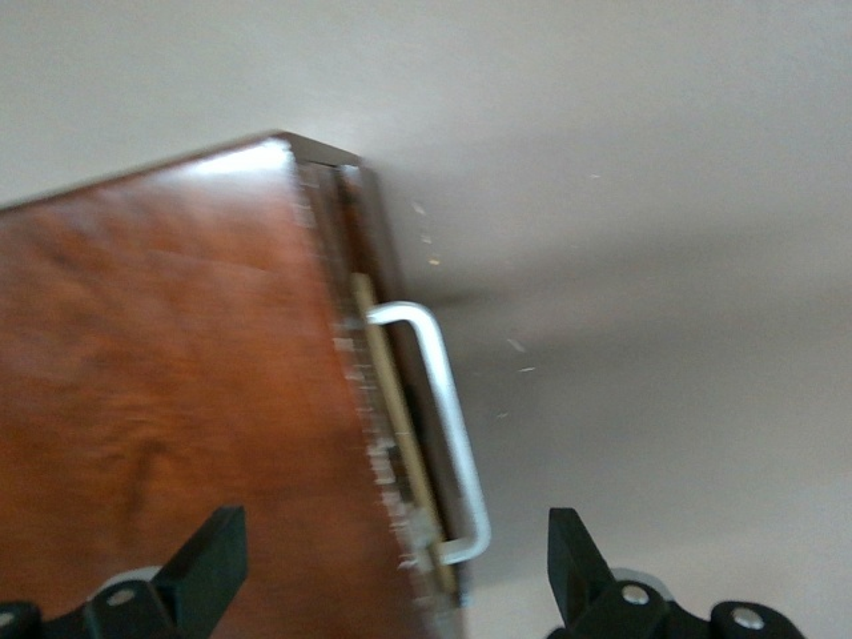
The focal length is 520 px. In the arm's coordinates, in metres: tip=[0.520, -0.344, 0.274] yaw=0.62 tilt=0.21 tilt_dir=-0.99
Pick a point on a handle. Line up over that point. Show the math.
Handle: at (462, 549)
Spot straight below the gripper: (419, 302)
Error right in the picture: about 0.027 m
Error up in the picture: about -0.117 m
Picture right, in the arm's axes = (cos(yaw), sin(yaw)) = (cos(0.62), sin(0.62)) = (0.814, 0.581)
Picture up, in the arm's axes = (-sin(yaw), cos(yaw)) = (-0.581, 0.814)
Move = error right * picture right + error up * picture up = 0.027 * (0.814, 0.581) + (-0.117) * (-0.581, 0.814) = (0.090, -0.080) m
Goal = tip + move = (0.520, -0.344) + (0.090, -0.080) = (0.610, -0.424) m
Length of the move = sqrt(0.090^2 + (-0.080)^2) = 0.120 m
Lined up before moving (within 0.02 m)? 0.120 >= 0.02, so no
